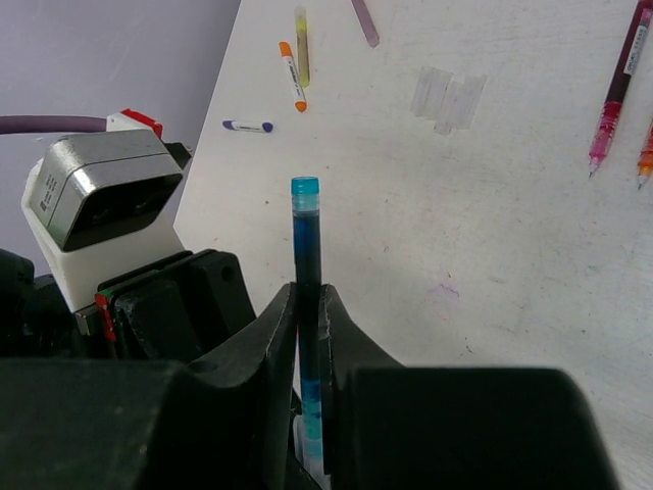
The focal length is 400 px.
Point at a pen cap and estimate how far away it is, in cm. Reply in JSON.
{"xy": [304, 188], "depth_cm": 13.9}
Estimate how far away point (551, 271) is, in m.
0.26
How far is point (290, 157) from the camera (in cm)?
48.2
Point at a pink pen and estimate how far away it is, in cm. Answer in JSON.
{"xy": [636, 36], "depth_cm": 24.1}
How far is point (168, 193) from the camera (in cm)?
16.5
